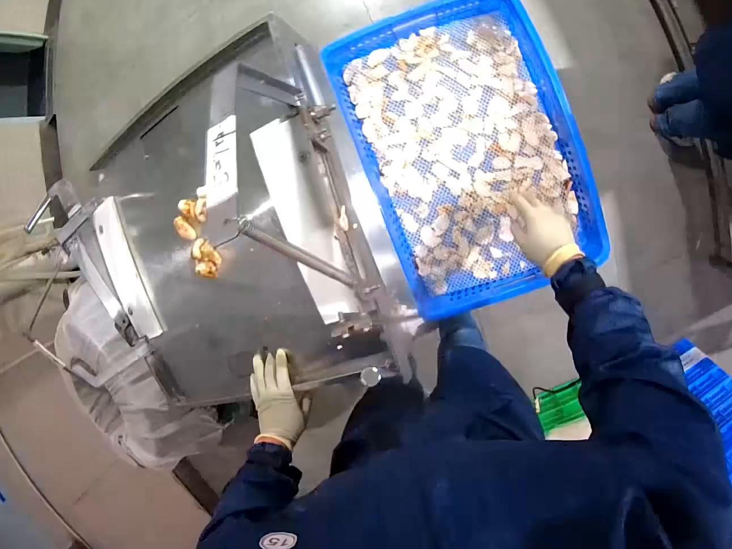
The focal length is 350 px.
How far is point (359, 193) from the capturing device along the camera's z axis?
543 millimetres

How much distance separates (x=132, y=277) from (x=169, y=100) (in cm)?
36.2

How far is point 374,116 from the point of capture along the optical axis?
25.92 inches

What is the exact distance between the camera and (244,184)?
51.0 centimetres

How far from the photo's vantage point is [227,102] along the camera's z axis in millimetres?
272

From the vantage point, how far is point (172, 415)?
0.935 metres

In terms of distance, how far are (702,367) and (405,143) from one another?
52.09 inches

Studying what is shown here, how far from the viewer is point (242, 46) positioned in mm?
442

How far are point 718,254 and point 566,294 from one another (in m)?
1.322

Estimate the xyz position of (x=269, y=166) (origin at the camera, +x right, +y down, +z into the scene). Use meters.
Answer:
(-0.144, -0.156, 0.485)

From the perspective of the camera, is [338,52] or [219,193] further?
[338,52]

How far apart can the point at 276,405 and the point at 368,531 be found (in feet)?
1.300

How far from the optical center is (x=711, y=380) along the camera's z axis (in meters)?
0.736

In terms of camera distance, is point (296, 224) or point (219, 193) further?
point (296, 224)

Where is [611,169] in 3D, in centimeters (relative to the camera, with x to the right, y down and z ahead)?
(89.5, -38.4, 101.2)

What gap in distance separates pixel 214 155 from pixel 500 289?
0.584 meters

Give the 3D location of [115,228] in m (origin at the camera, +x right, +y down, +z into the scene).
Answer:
(-0.536, -0.090, 0.598)

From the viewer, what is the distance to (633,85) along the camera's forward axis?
89.3 cm

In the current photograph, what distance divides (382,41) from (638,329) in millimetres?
672

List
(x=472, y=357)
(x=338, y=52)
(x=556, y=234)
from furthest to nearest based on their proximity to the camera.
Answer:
1. (x=472, y=357)
2. (x=338, y=52)
3. (x=556, y=234)

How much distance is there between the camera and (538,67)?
0.511m

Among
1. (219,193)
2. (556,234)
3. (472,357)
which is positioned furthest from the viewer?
(472,357)

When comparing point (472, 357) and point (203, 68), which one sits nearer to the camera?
point (203, 68)
